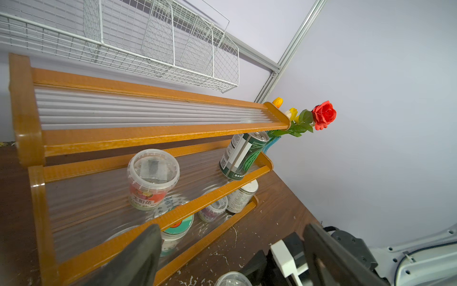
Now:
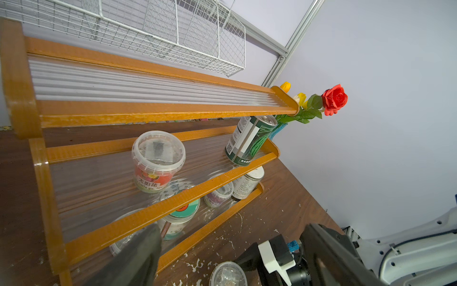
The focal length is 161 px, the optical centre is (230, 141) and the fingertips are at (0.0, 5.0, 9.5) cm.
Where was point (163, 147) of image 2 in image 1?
[158, 165]
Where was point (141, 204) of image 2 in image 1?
[135, 222]
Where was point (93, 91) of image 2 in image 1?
[93, 117]
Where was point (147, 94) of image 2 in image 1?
[144, 118]
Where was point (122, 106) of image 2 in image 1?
[120, 131]
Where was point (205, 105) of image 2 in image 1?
[199, 125]
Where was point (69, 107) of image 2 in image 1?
[71, 136]
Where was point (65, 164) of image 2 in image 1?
[60, 183]
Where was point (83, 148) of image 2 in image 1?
[79, 166]
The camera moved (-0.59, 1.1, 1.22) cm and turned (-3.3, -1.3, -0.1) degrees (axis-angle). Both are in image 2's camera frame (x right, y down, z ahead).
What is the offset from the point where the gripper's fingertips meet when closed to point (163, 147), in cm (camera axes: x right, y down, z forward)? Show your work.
Match in image 1: (158, 165)
Lens distortion: small
Corrected for the turn = (158, 165) rotated by (3.3, 1.3, 0.1) degrees = (163, 155)
Parallax in y = 155 − 147 = 8 px, too small to triangulate
Depth ≈ 23.2 cm
Right of the camera = (x − centre x) × depth / focal length = (163 − 230) × 23.2 / 161 = -9.7 cm
Down from the camera = (y − centre y) × depth / focal length = (147 − 141) × 23.2 / 161 = 0.9 cm
From the fingertips = (right, down, depth) − fingertips = (-9.7, 0.9, 23.2) − (0.0, 5.0, 9.5) = (-9.7, -4.1, 13.7) cm
Between the fingers? no
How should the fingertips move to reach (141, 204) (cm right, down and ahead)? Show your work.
Match in image 1: (135, 222)
Lens distortion: small
Corrected for the turn = (135, 222) rotated by (3.3, 1.3, 0.1) degrees = (142, 210)
Parallax in y = 210 − 204 = 6 px, too small to triangulate
Depth ≈ 22.3 cm
Right of the camera ≈ -12.3 cm
Down from the camera ≈ 8.2 cm
From the fingertips = (right, down, depth) − fingertips = (-12.3, 8.2, 22.3) − (0.0, 5.0, 9.5) = (-12.3, 3.2, 12.8) cm
Between the fingers? no
